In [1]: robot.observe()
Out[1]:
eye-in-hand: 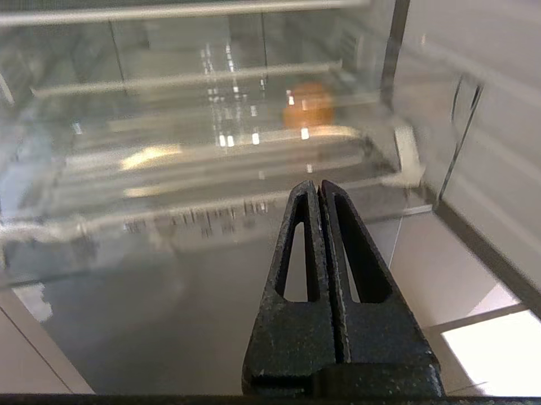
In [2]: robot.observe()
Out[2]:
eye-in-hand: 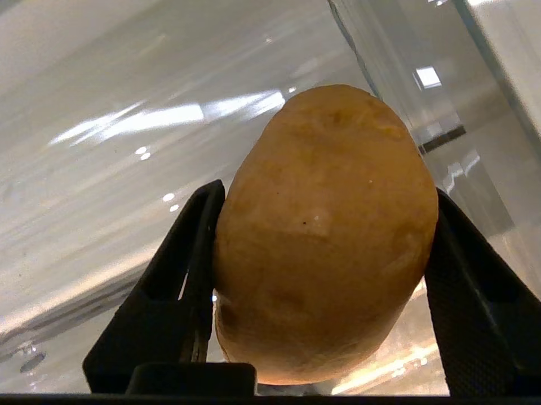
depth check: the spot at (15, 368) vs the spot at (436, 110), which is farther The spot at (15, 368), it's more distant.
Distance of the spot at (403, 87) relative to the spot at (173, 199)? It's about 122 mm.
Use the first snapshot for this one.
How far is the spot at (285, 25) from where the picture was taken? Its depth is about 543 mm.
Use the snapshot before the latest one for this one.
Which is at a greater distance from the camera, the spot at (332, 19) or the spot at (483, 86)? I think the spot at (332, 19).
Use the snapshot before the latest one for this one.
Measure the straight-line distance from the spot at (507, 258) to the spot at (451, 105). Around 161 mm.
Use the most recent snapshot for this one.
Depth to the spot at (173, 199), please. 180 mm or so.
